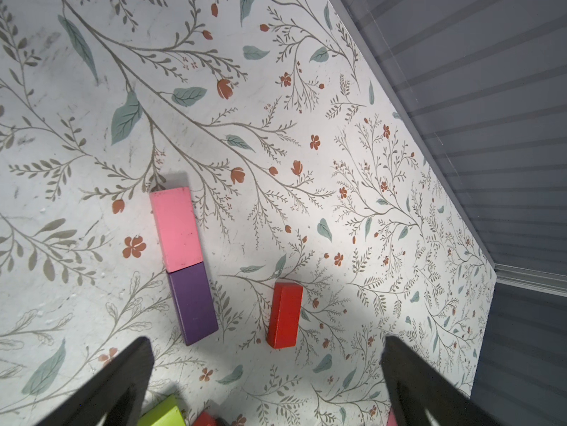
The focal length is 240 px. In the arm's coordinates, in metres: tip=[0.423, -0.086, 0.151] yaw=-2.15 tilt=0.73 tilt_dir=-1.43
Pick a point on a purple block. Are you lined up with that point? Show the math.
Purple block: pixel (192, 302)
Going straight down, the gripper lands at: (185, 279)
Gap right in the image: about 0.004 m
Gap up in the image: about -0.019 m
Image right, in the arm's axes = (cos(yaw), sin(yaw)) = (cos(-2.15), sin(-2.15)) = (-0.547, -0.837)
Image up, in the arm's axes = (-sin(yaw), cos(yaw)) = (0.837, -0.547)
Move = gap right * image right + gap up * image up = 0.004 * (-0.547, -0.837) + (-0.019) * (0.837, -0.547) = (-0.018, 0.007) m
Target = tip + move = (0.423, -0.086) + (-0.018, 0.007) = (0.405, -0.079) m
Length of the move = sqrt((-0.018)^2 + 0.007^2) = 0.019 m
Lined up (within 0.02 m)? 0.019 < 0.02, so yes
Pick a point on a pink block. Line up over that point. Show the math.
Pink block: pixel (176, 228)
Going straight down, the gripper lands at: (185, 279)
Gap right in the image: about -0.007 m
Gap up in the image: about 0.038 m
Image right, in the arm's axes = (cos(yaw), sin(yaw)) = (cos(-2.15), sin(-2.15)) = (-0.547, -0.837)
Image up, in the arm's axes = (-sin(yaw), cos(yaw)) = (0.837, -0.547)
Move = gap right * image right + gap up * image up = -0.007 * (-0.547, -0.837) + 0.038 * (0.837, -0.547) = (0.036, -0.015) m
Target = tip + move = (0.423, -0.086) + (0.036, -0.015) = (0.459, -0.101) m
Length of the move = sqrt(0.036^2 + (-0.015)^2) = 0.039 m
Already lined up (within 0.02 m)? 0.039 >= 0.02, so no
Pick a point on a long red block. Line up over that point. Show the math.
Long red block: pixel (284, 315)
Going straight down, the gripper lands at: (185, 279)
Gap right in the image: about 0.099 m
Gap up in the image: about -0.050 m
Image right, in the arm's axes = (cos(yaw), sin(yaw)) = (cos(-2.15), sin(-2.15)) = (-0.547, -0.837)
Image up, in the arm's axes = (-sin(yaw), cos(yaw)) = (0.837, -0.547)
Move = gap right * image right + gap up * image up = 0.099 * (-0.547, -0.837) + (-0.050) * (0.837, -0.547) = (-0.096, -0.056) m
Target = tip + move = (0.423, -0.086) + (-0.096, -0.056) = (0.327, -0.142) m
Length of the move = sqrt((-0.096)^2 + (-0.056)^2) = 0.111 m
Already lined up (within 0.02 m)? 0.111 >= 0.02, so no
